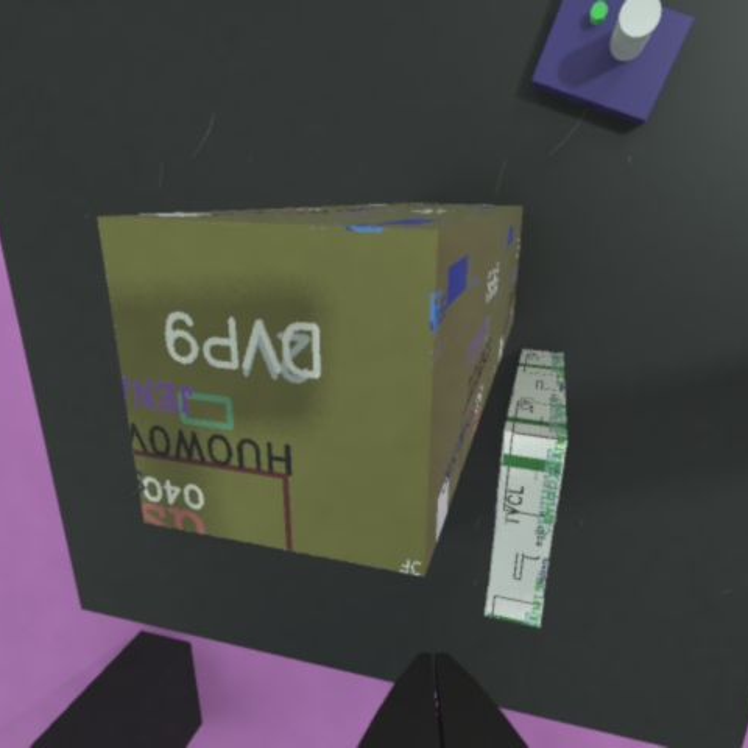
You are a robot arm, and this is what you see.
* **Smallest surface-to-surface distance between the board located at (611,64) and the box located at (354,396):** 6.2 cm
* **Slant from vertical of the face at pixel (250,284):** 90°
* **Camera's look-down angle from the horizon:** 64°
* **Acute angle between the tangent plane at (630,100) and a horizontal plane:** 0°
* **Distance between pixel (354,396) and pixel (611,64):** 26.7 cm
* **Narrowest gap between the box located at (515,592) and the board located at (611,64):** 13.8 cm
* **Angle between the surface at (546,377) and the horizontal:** 90°
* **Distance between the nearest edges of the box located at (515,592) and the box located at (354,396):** 1.9 cm
